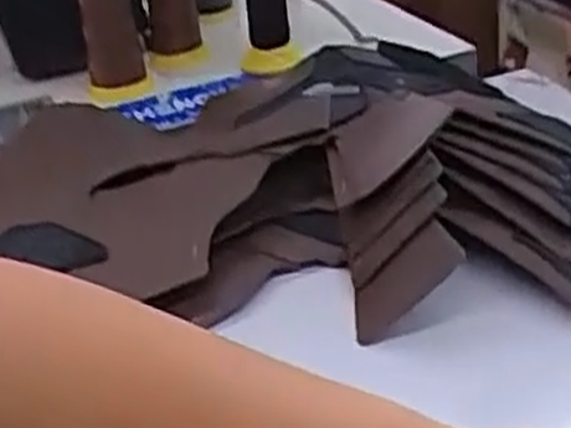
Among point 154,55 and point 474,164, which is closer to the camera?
point 474,164

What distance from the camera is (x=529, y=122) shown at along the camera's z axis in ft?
2.223

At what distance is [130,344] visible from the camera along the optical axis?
349 millimetres

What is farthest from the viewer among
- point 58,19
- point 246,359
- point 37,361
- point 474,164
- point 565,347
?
point 58,19

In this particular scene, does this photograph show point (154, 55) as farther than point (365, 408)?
Yes

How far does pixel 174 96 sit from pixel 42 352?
0.534 metres

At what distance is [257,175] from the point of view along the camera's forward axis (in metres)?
0.672

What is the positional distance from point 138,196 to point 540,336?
0.282 metres

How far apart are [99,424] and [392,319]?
263mm

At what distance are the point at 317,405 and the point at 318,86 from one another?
16.03 inches

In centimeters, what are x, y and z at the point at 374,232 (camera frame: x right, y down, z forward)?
(5.5, 1.2, 61.3)

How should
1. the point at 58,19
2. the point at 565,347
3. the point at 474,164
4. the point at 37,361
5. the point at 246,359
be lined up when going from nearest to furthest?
the point at 37,361, the point at 246,359, the point at 565,347, the point at 474,164, the point at 58,19

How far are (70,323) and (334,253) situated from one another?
0.985ft

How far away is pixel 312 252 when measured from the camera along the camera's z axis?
0.628 meters

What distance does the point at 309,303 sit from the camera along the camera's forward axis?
61.0 centimetres

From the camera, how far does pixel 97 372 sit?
0.340m

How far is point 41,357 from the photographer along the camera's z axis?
0.333 m

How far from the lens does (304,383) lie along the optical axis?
37.2 centimetres

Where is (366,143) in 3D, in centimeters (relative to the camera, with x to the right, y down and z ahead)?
(5.8, -5.1, 70.8)

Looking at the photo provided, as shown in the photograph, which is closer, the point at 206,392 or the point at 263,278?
the point at 206,392

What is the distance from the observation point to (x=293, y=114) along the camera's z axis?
70.1 centimetres

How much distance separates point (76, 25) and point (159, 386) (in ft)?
1.750

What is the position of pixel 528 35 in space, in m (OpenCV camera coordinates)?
(0.474, -0.349, 1.938)
